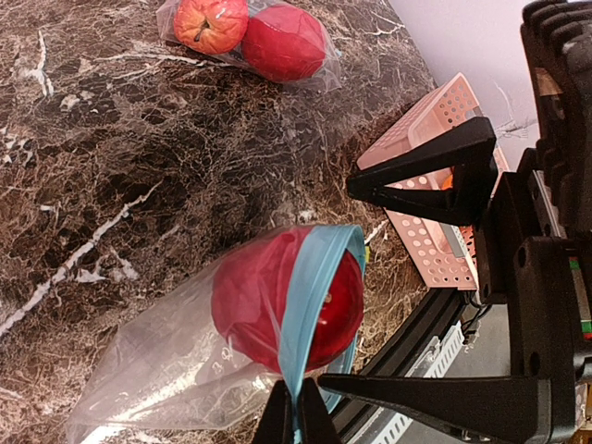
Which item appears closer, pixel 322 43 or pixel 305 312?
pixel 305 312

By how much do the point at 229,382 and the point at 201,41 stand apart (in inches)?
10.83

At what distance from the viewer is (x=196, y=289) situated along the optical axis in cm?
22.3

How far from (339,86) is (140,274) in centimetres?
30.9

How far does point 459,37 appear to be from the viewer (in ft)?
1.677

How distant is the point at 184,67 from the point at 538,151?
0.878 ft

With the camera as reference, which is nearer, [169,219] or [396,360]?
[169,219]

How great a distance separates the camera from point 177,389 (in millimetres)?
198

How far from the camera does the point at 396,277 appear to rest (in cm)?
35.1

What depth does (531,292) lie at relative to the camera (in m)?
0.086

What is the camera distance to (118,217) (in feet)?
0.656

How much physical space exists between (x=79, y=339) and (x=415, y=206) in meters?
0.223

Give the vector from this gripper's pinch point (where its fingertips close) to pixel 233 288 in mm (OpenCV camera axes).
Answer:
(-25, -27, 37)

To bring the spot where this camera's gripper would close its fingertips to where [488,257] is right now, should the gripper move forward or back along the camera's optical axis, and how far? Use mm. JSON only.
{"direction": "forward", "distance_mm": 44}

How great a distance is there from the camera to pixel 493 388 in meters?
0.068

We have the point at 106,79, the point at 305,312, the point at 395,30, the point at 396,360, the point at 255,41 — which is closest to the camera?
the point at 305,312

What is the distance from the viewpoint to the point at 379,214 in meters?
0.353

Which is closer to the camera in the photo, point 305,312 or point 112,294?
point 305,312

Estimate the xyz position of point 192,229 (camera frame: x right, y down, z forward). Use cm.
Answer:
(-7.1, 0.5, 23.0)

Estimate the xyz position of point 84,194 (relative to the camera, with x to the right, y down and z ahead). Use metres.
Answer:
(-0.140, -0.020, 0.188)

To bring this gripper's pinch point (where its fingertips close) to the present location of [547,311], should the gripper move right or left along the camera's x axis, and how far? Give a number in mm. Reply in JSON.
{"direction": "right", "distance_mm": 78}

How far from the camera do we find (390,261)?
35.0 cm

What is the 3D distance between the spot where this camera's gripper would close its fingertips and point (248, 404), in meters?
0.164

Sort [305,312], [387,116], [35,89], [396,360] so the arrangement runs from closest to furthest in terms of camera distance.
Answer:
[305,312], [35,89], [396,360], [387,116]

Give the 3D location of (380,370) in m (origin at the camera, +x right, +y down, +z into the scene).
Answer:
(0.101, 0.161, 0.312)

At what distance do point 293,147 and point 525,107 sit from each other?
535 millimetres

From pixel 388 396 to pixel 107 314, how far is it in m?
0.181
